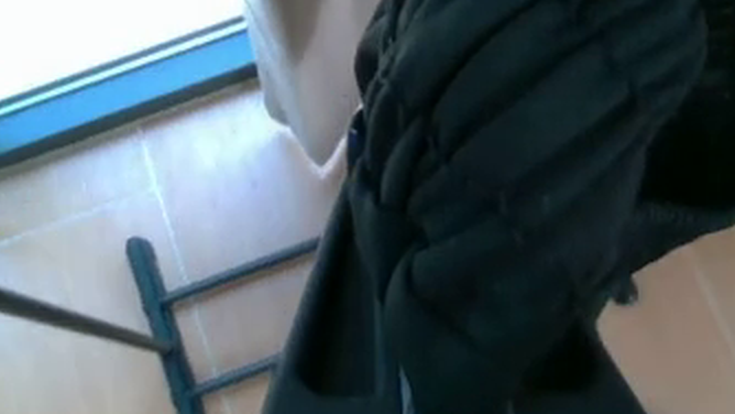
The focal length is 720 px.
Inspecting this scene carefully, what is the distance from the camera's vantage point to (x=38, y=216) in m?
1.29

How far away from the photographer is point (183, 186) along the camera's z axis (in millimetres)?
1305

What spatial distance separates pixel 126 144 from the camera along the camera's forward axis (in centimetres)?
133.4

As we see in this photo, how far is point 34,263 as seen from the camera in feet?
4.16

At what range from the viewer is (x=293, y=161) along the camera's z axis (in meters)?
1.31

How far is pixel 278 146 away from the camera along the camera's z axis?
1323mm

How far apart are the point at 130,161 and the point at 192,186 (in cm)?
12.9

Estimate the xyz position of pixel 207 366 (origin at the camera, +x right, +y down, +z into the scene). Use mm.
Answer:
(-273, 273, 1215)

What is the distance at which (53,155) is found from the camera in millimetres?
1331

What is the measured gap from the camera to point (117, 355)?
1215mm

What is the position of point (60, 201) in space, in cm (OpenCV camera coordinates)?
(-56.3, -1.0, 130.2)

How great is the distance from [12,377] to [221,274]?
394mm

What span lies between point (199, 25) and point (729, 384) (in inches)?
43.86

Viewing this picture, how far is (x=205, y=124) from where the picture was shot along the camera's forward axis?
1.34 m

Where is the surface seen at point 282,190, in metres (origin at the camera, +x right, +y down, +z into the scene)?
(-0.155, -0.030, 1.298)
